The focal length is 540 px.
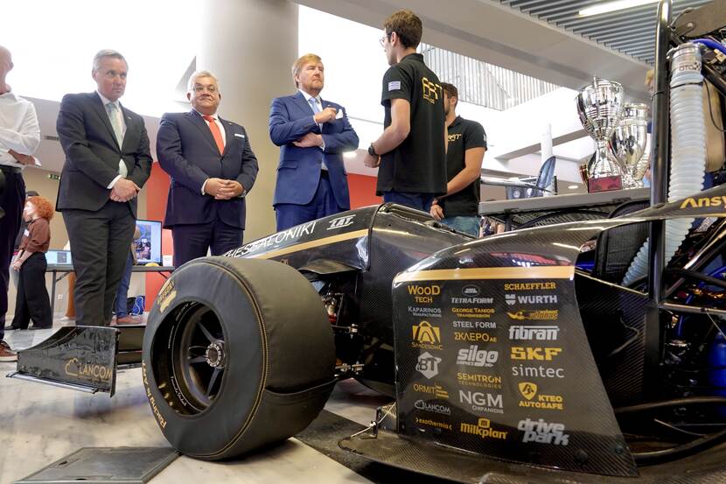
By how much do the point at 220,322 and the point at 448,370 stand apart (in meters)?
0.63

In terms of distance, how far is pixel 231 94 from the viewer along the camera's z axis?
16.4 ft

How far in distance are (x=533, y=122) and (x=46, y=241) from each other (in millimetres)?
9759

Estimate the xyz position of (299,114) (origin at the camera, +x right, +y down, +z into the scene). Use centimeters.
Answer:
(-36, -73, 308)

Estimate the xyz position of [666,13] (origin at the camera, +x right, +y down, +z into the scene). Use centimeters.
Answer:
(75, -57, 134)

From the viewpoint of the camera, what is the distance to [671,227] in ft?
3.87

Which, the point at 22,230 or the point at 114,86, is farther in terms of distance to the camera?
the point at 22,230

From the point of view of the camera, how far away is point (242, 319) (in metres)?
1.43

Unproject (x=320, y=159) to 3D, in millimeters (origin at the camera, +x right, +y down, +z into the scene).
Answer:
(-234, -454, 2979)

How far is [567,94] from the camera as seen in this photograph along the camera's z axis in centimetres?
1127

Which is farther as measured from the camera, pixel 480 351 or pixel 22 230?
pixel 22 230

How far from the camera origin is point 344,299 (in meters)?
1.93

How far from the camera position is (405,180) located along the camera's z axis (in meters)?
2.58

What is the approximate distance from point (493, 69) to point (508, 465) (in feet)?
43.1

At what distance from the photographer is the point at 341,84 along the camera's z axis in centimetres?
1077

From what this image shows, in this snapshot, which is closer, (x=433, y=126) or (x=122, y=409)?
(x=122, y=409)

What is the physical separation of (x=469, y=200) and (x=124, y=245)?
2021mm

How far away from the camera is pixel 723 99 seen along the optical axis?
52.1 inches

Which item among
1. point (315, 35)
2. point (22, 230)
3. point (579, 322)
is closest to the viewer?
point (579, 322)

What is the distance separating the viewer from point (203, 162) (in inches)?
123

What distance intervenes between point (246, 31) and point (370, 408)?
13.4ft

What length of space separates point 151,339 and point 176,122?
71.7 inches

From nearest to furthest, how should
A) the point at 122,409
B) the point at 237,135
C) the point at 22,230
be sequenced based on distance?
1. the point at 122,409
2. the point at 237,135
3. the point at 22,230
